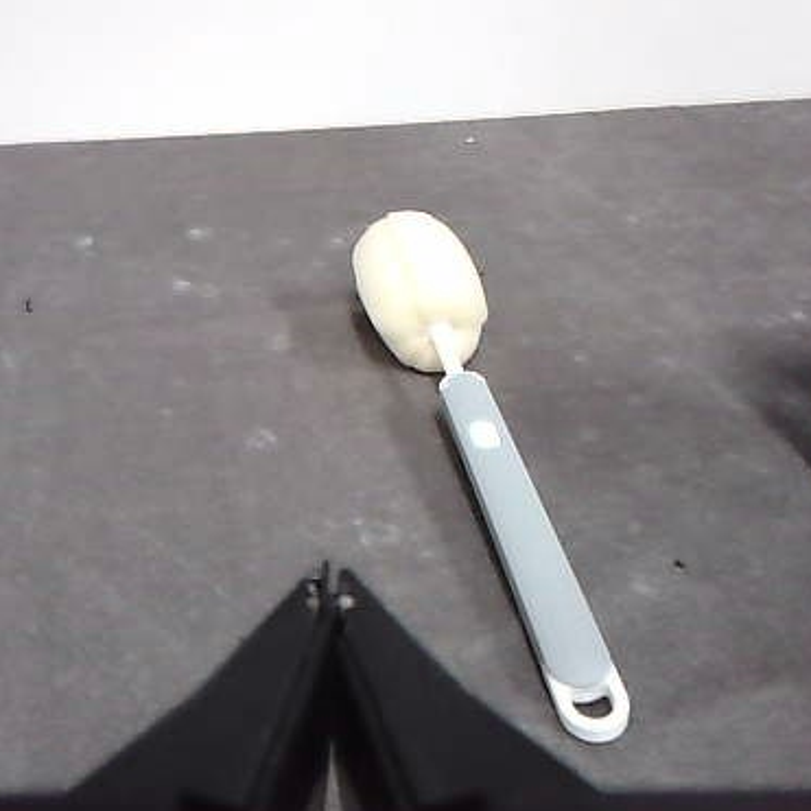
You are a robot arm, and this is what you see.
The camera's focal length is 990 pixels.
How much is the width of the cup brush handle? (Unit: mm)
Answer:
Close to 19mm.
